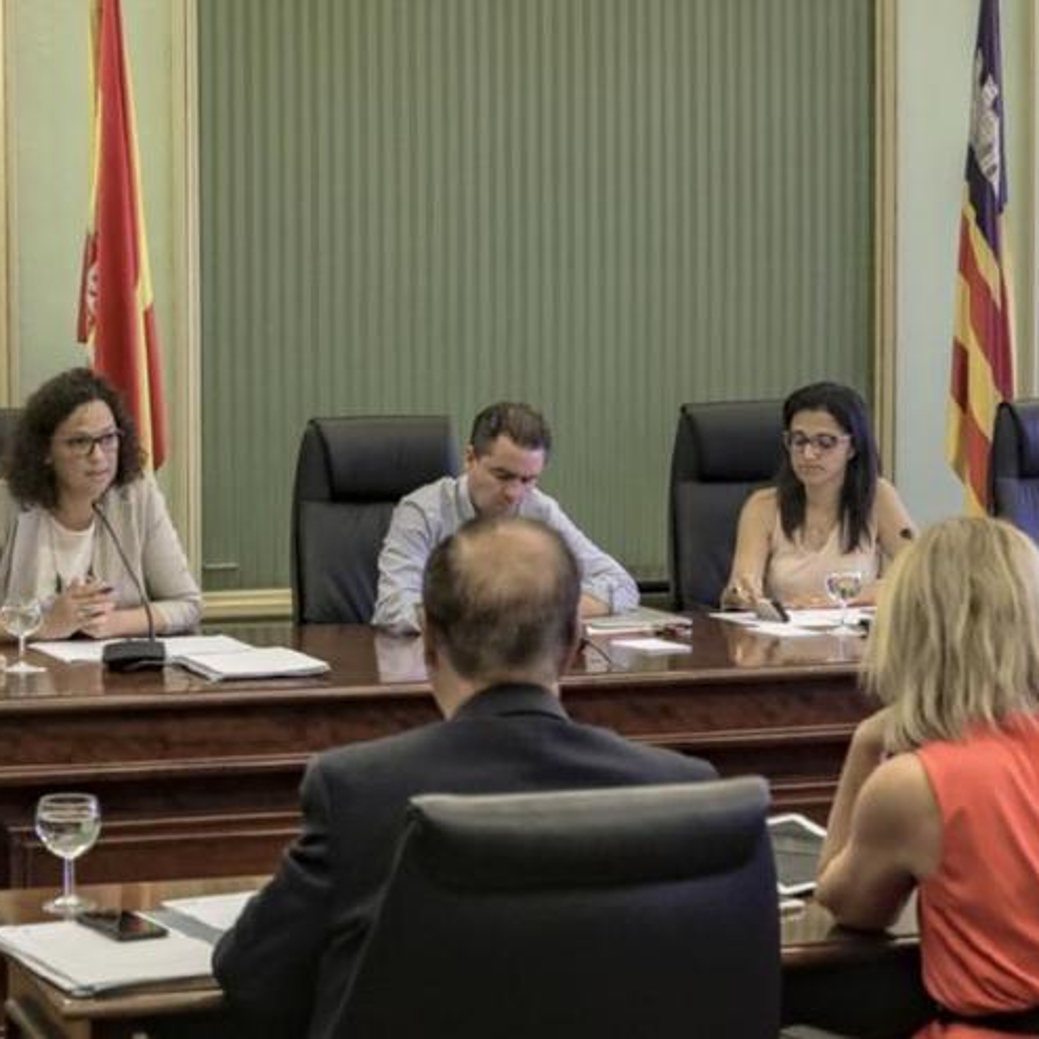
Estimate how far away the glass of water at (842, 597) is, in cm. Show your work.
Edge pixels: (843, 571), (848, 629)
Physical size across the view ~ 11.4 cm
Size in the image = sqrt((848 - 843)**2 + (629 - 571)**2) = 58 px
Focal length ~ 2640 px
Distance from the camera = focal length * physical size / size in the image = 2640 * 11.4 / 58 = 518.9 cm
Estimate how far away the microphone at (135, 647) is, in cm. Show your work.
Edge pixels: (100, 502), (112, 671)
Physical size across the view ~ 29.7 cm
Size in the image = sqrt((112 - 100)**2 + (671 - 502)**2) = 169 px
Distance from the camera = focal length * physical size / size in the image = 2640 * 29.7 / 169 = 464.0 cm
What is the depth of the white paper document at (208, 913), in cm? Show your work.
Edge pixels: (160, 904), (255, 894)
Physical size across the view ~ 10.5 cm
Size in the image = sqrt((255 - 160)**2 + (904 - 894)**2) = 96 px
Distance from the camera = focal length * physical size / size in the image = 2640 * 10.5 / 96 = 288.8 cm
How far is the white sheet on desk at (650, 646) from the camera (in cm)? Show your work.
Edge pixels: (610, 645), (690, 645)
Physical size across the view ~ 15.1 cm
Size in the image = 690 - 610 = 80 px
Distance from the camera = focal length * physical size / size in the image = 2640 * 15.1 / 80 = 498.3 cm
